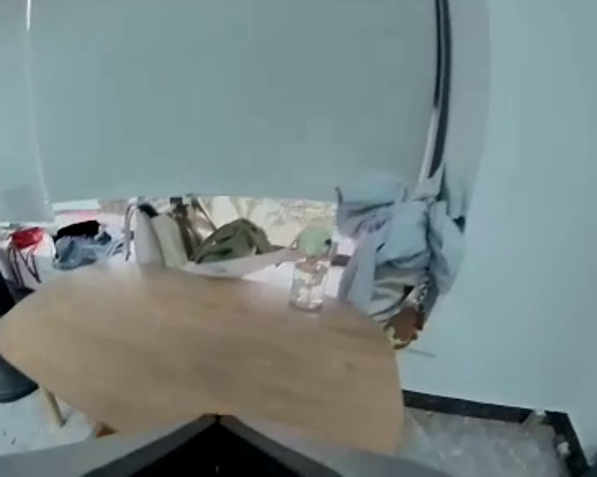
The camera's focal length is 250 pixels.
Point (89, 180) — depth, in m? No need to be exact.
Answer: approximately 0.89 m
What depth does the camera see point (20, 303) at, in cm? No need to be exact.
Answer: approximately 40 cm
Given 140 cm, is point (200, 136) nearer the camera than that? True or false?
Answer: true
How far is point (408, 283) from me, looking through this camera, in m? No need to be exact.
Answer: approximately 0.63 m
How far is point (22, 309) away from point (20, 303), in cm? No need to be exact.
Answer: approximately 5 cm
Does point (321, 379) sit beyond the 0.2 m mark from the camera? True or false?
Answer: true
